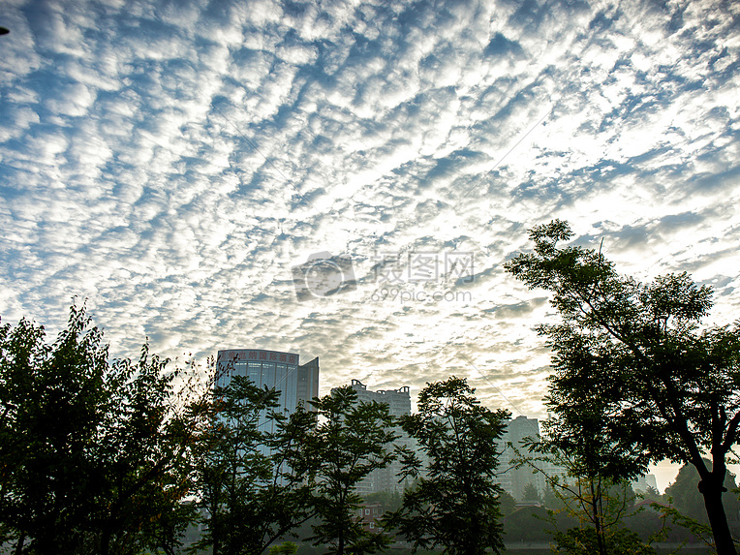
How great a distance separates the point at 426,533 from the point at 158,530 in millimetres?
11096

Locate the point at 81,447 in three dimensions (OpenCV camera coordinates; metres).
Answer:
(-7.19, 4.25, 10.36)

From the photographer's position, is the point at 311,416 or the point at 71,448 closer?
the point at 71,448

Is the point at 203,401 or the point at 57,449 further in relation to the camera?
the point at 203,401

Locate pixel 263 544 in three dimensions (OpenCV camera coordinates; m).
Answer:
(-3.79, 9.64, 14.64)

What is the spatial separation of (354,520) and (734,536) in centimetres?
5106

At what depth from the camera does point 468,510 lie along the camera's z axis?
17229 mm

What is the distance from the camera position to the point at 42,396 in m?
10.9

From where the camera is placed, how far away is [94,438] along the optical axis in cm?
1089

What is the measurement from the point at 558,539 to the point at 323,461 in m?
9.75

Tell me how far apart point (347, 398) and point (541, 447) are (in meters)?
9.70

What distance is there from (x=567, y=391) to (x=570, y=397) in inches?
8.3

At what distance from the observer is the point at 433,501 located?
59.6ft

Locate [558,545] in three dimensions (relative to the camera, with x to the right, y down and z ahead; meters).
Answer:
(7.24, 10.27, 15.08)

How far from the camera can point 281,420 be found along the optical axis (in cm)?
1918

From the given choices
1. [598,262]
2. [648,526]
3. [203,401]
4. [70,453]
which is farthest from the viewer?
[648,526]

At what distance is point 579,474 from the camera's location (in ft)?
43.7

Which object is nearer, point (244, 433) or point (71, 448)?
point (71, 448)

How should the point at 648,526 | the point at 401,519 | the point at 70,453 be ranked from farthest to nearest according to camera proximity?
1. the point at 648,526
2. the point at 401,519
3. the point at 70,453

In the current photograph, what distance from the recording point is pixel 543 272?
16098 millimetres

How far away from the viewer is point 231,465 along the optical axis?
53.4 ft

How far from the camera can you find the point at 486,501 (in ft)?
56.4

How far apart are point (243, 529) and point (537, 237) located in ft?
51.7
